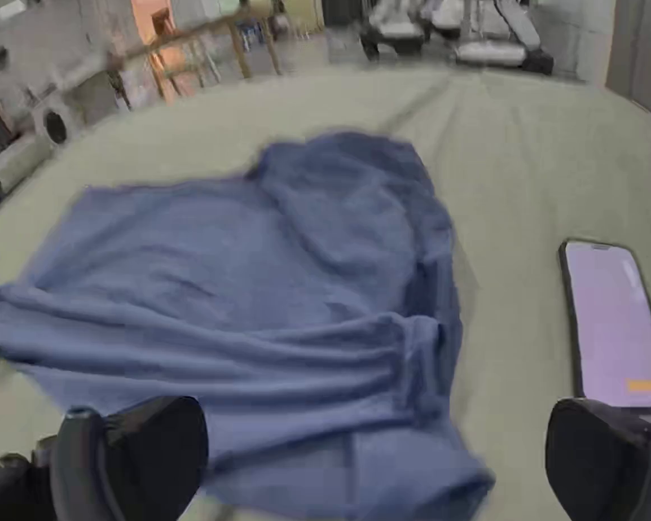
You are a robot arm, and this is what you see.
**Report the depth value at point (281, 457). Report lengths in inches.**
About 6.6 inches

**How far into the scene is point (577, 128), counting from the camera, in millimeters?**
About 389 millimeters

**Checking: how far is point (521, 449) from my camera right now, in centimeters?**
About 14.2 centimeters

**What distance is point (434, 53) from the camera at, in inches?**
About 121.2 inches

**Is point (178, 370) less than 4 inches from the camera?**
No

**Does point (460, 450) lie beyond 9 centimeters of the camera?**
Yes

